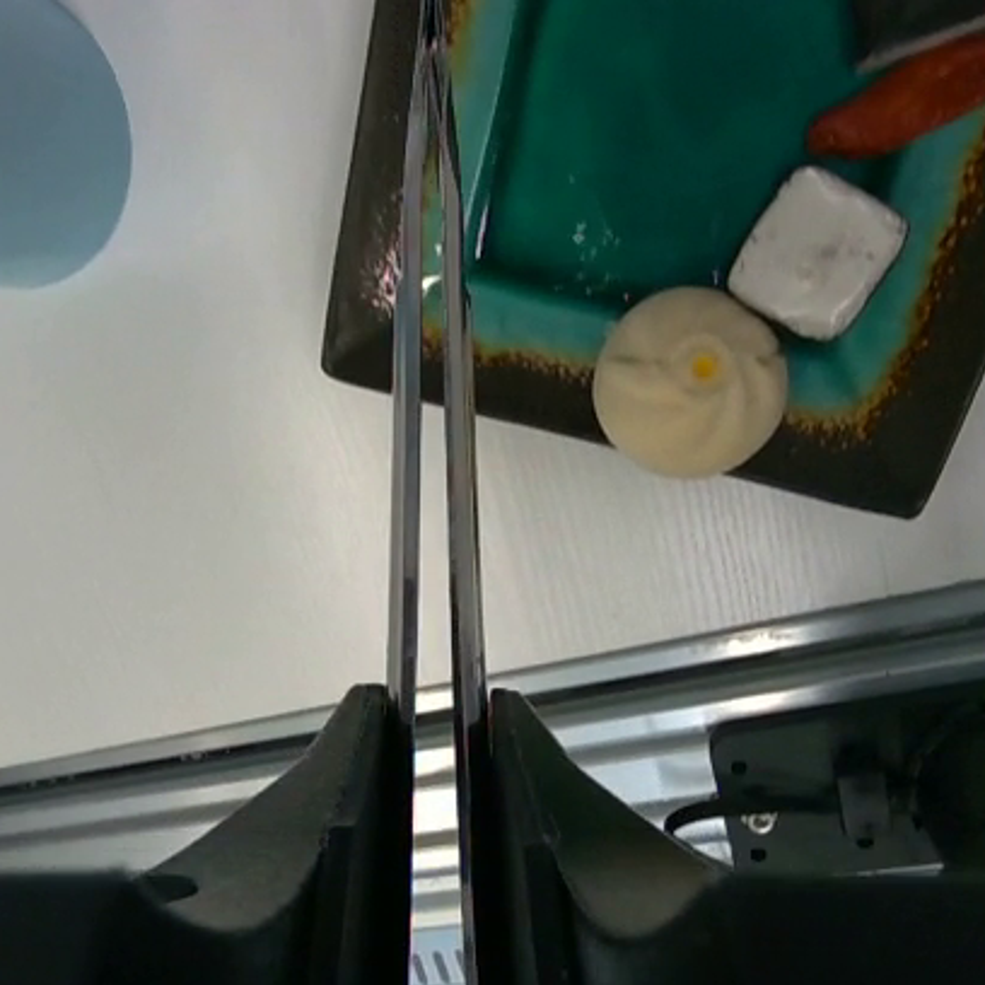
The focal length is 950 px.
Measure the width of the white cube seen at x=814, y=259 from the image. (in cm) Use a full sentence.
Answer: Measured across, the white cube seen at x=814, y=259 comes to 3.9 cm.
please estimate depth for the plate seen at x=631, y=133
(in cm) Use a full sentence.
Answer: Looking through the camera, the plate seen at x=631, y=133 is about 29.5 cm away.
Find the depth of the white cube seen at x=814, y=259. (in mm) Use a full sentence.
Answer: The distance between the lens and the white cube seen at x=814, y=259 is 275 mm.
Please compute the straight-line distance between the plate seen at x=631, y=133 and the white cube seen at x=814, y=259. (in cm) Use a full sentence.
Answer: The segment joining the plate seen at x=631, y=133 and the white cube seen at x=814, y=259 has a length of 7.1 cm.
